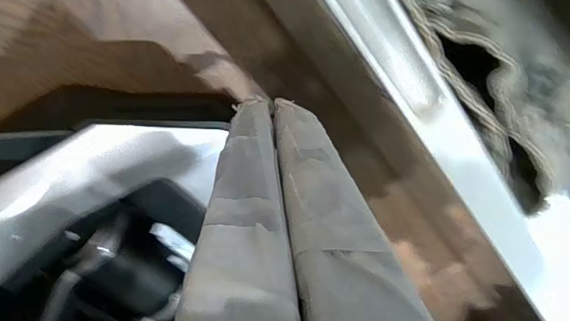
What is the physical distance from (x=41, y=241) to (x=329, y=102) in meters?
0.531

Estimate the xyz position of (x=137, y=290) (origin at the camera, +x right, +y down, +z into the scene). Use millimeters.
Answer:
(-210, 185, 726)

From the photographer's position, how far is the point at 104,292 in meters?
0.709

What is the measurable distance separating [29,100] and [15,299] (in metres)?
0.293

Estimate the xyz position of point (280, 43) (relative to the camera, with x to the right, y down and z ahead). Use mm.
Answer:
(-8, -190, 841)

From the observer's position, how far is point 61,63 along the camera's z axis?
74.3cm

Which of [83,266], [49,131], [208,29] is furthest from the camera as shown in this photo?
[208,29]

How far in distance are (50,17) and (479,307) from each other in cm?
118.4

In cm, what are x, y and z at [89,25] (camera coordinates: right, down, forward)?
(-28.6, -19.8, 73.0)

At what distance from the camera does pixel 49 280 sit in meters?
0.679

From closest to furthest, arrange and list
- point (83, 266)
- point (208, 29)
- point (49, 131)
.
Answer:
point (49, 131)
point (83, 266)
point (208, 29)

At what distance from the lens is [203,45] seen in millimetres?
801

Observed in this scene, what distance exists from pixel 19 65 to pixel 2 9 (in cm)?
8.4

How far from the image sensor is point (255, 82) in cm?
86.0

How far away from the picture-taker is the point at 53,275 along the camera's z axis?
2.209 ft

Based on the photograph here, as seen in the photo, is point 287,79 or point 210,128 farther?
point 287,79

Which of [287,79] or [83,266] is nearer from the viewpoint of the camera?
[83,266]

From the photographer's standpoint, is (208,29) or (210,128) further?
(208,29)

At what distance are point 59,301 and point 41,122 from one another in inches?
10.40

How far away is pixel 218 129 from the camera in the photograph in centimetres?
59.0

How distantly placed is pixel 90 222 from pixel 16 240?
8.7cm

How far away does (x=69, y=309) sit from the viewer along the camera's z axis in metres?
0.701

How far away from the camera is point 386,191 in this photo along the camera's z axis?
1.081 metres
